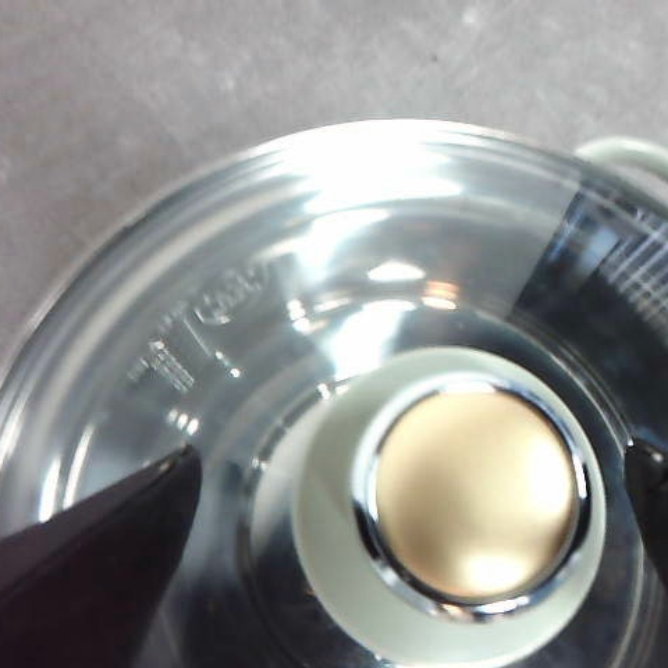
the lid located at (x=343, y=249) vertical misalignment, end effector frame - 2.3 cm up
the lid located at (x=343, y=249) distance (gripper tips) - 10.5 cm
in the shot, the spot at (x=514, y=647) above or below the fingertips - below
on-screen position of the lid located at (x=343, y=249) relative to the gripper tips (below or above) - above
